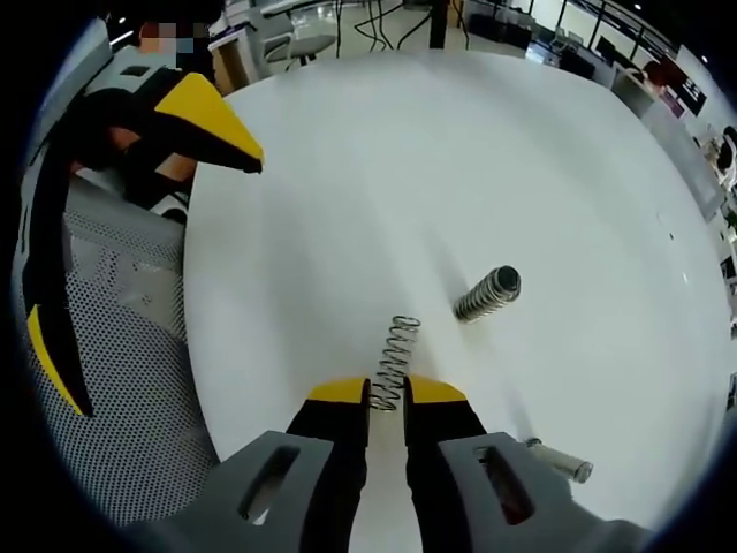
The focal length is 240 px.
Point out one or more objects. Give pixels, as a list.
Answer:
- thin coiled wire spring [400, 343]

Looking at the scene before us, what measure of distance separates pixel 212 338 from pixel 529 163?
0.992ft

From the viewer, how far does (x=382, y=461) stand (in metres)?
0.107

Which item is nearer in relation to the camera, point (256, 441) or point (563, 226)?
point (256, 441)

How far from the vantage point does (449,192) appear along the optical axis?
6.67 inches

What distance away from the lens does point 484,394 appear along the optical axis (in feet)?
0.389

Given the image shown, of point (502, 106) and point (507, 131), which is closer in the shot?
point (507, 131)

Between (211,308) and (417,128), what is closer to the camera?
(211,308)

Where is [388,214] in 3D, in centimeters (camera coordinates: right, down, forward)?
(0.7, -3.9, 16.3)

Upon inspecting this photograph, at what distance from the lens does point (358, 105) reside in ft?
0.721

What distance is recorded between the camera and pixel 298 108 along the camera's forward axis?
0.225 meters

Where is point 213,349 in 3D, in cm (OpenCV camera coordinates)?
(-11.1, 5.2, 13.2)

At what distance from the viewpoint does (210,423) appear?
11.3 centimetres

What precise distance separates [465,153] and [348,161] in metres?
0.102

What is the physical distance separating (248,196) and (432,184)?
15.0 cm

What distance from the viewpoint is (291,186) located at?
177 millimetres

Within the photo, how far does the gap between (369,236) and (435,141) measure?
0.116m

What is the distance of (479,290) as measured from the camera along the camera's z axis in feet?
0.356
